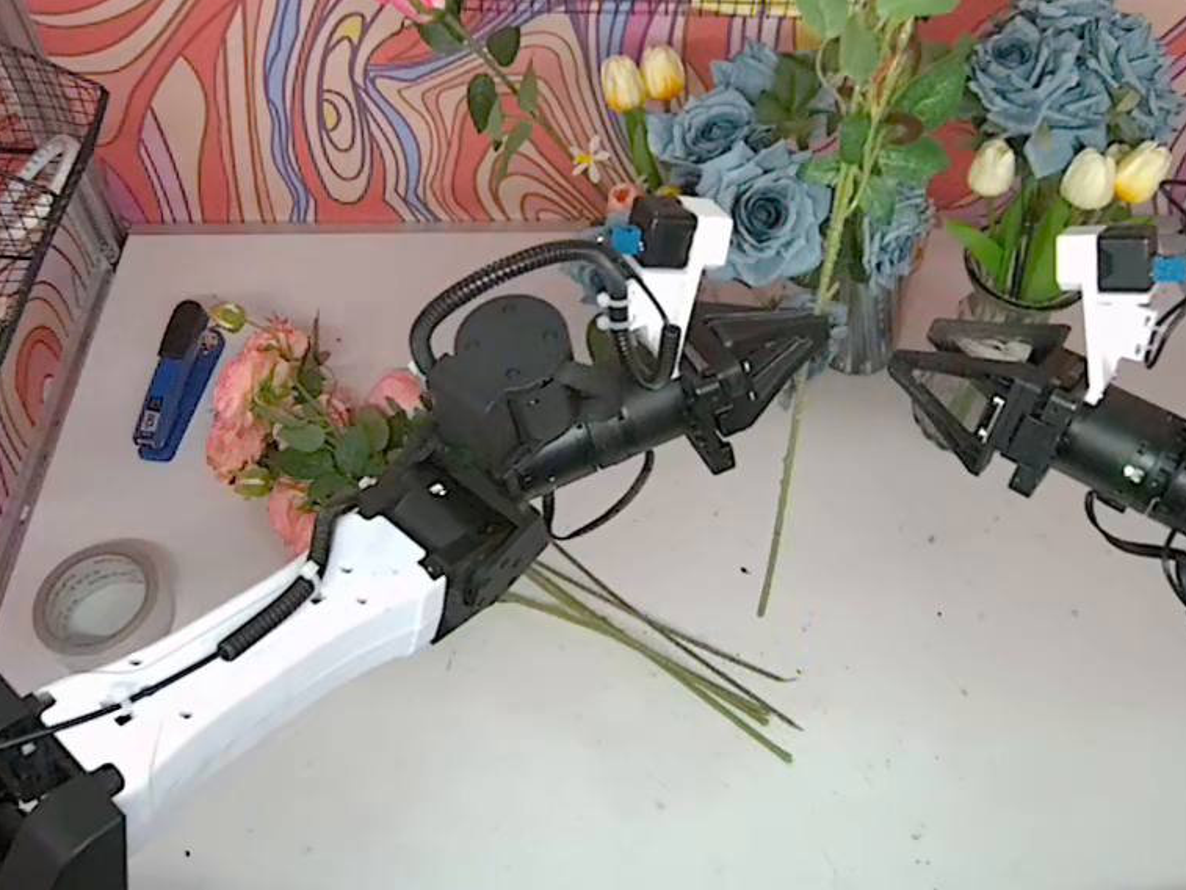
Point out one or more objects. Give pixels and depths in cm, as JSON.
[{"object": "blue stapler", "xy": [190, 348], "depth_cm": 108.2}]
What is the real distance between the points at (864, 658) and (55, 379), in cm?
82.0
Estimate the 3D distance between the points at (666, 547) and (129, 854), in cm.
60.4
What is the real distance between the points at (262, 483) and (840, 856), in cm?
53.8
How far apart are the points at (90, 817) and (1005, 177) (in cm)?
72.2
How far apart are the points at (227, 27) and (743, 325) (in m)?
0.68
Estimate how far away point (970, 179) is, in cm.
87.8
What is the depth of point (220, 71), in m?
1.12
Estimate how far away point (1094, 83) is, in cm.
83.3
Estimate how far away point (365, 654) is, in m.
0.54
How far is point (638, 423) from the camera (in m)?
0.62
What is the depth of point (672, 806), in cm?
85.5
